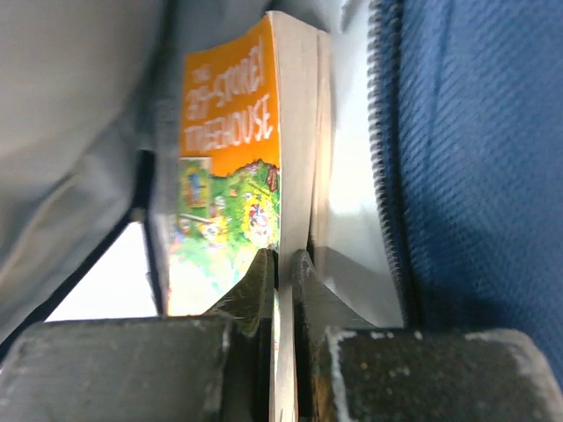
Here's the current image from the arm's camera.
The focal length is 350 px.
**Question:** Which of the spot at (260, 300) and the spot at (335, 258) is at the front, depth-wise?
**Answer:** The spot at (260, 300).

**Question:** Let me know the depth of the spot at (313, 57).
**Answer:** 12.5 cm.

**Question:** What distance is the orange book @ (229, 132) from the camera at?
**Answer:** 15.3 cm.

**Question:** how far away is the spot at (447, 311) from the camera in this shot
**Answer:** 9.9 cm.

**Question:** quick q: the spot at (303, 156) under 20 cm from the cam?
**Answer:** Yes.

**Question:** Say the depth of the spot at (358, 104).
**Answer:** 11.9 cm.

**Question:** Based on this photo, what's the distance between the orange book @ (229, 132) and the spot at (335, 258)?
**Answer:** 7.2 cm.

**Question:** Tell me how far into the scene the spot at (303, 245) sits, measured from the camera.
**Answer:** 13.7 cm.

